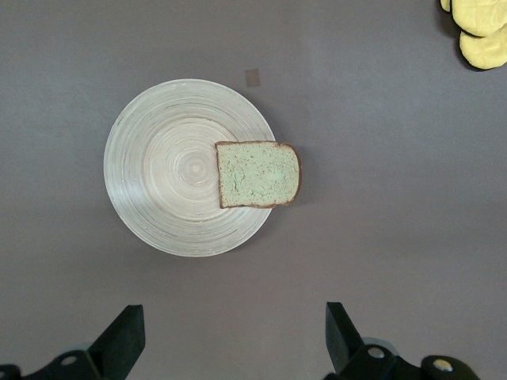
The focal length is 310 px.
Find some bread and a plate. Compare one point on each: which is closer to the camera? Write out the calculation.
Bread: at (259, 172), depth ≈ 50.4 cm
Plate: at (161, 172), depth ≈ 55.6 cm
Depths: 50.4 < 55.6
Closer: bread
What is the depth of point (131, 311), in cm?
14.3
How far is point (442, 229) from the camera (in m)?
0.565
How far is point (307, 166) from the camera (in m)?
0.551
